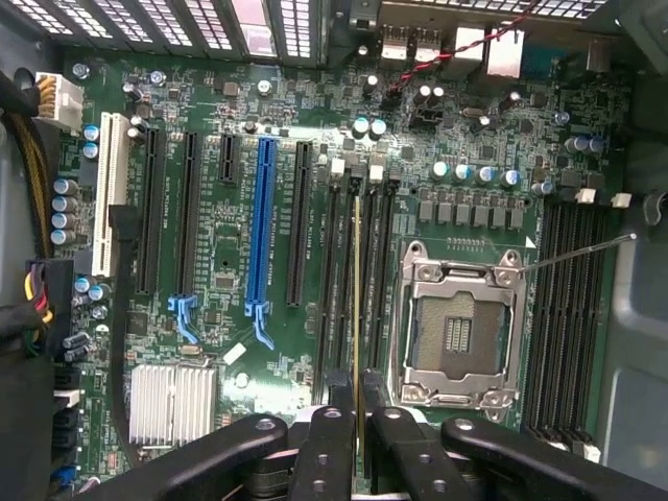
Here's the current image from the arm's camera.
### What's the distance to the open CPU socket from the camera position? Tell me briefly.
About 23.6 cm from the camera.

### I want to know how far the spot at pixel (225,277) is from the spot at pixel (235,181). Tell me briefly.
Somewhere around 5.4 cm.

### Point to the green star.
I'd need a view that shows the green star, and this one doesn't.

